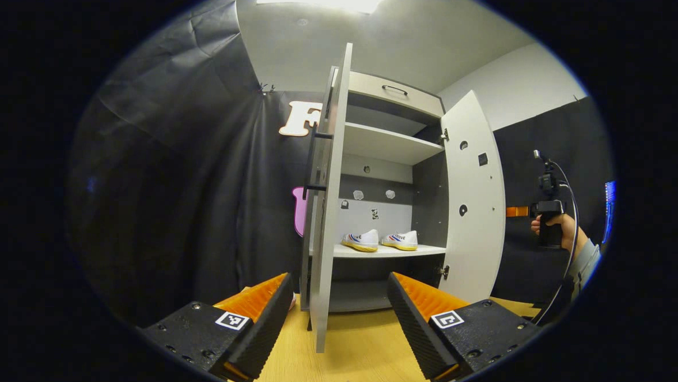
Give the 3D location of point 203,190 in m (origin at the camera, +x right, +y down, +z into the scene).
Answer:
(-0.558, -0.008, 0.610)

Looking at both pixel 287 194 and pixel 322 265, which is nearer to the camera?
pixel 322 265

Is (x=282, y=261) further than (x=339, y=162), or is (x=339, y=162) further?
(x=282, y=261)

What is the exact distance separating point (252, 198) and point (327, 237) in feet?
2.733

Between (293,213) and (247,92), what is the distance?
82.4 cm

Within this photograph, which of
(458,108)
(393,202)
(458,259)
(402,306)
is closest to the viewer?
(402,306)

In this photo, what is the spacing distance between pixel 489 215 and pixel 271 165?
1024 mm

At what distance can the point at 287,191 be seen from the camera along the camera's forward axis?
3.172 ft

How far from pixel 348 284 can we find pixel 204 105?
0.955 meters

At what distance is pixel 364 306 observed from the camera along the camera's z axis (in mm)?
451

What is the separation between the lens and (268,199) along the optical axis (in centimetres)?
93.9

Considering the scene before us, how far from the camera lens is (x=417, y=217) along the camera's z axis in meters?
0.816

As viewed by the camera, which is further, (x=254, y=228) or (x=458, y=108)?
(x=254, y=228)

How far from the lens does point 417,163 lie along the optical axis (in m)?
0.871

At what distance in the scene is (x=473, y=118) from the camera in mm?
473

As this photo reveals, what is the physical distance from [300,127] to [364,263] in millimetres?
902

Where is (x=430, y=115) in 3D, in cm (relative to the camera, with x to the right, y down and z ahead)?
(39.9, -37.9, 67.0)

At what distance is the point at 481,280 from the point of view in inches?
13.96

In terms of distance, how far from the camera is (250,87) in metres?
0.805

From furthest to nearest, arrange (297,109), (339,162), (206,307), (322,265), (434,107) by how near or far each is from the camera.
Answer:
(297,109) > (434,107) > (339,162) > (322,265) > (206,307)

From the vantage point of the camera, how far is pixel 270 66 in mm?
1355

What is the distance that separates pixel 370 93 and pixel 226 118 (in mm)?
643

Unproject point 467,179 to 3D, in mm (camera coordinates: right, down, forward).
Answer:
(436, -46, 515)
